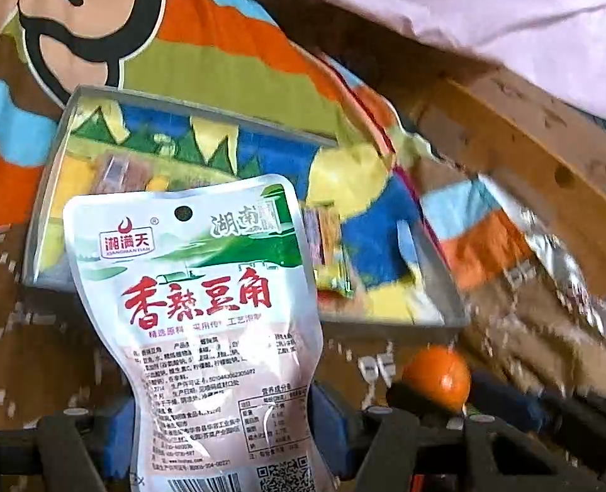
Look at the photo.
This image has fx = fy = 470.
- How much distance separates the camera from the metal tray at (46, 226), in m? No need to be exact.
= 0.29
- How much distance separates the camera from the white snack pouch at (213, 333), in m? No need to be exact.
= 0.16
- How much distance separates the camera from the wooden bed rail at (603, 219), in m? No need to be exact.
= 0.47
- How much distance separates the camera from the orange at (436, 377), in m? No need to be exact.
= 0.19
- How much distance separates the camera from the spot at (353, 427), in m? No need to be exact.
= 0.10
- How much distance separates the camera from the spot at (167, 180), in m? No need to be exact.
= 0.38
